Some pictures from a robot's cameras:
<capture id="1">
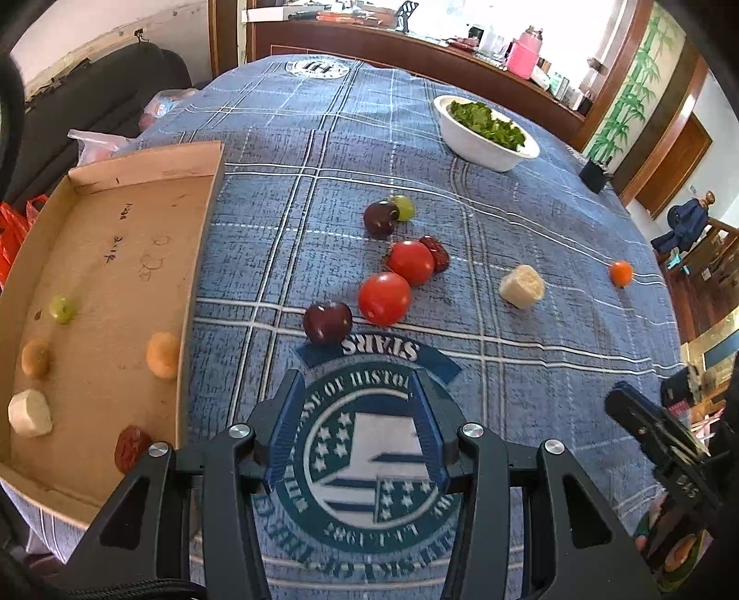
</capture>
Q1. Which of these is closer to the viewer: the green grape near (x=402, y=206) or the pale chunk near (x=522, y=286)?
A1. pale chunk

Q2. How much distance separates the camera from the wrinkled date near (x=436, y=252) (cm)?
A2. 20.2

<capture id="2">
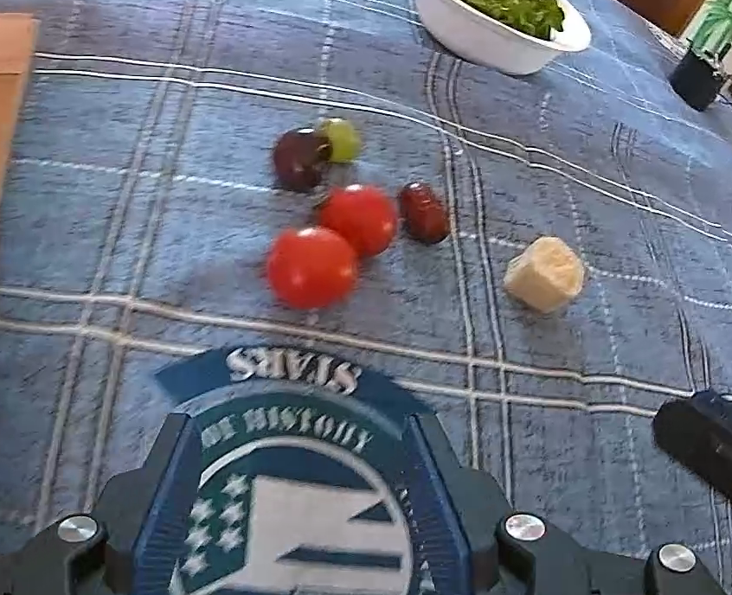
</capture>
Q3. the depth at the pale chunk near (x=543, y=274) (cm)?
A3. 23.7

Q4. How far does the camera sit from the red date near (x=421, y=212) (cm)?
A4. 24.7

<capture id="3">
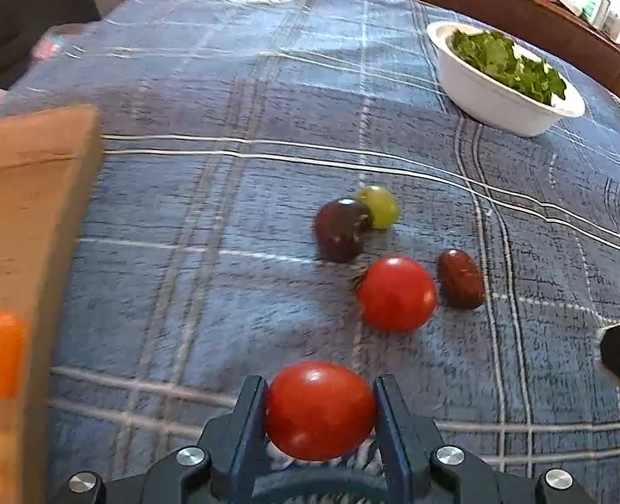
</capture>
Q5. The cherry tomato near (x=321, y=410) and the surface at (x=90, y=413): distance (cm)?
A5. 9.9

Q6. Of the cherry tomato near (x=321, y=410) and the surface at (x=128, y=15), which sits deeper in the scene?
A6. surface at (x=128, y=15)

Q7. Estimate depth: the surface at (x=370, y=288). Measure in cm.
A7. 14.6

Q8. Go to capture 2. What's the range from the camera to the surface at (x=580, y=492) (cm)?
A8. 21.1

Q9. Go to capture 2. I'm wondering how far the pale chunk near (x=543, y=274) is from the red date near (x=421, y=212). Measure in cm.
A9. 6.4

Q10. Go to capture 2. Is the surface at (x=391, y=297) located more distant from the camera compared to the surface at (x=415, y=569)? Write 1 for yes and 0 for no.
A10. 1

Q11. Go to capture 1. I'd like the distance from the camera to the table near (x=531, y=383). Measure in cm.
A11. 18.0

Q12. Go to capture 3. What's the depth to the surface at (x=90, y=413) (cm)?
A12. 12.2

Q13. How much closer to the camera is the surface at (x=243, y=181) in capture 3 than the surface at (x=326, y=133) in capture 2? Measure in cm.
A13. 4.3

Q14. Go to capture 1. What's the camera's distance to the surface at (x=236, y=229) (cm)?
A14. 21.0

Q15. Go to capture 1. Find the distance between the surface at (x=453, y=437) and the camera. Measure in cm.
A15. 7.4

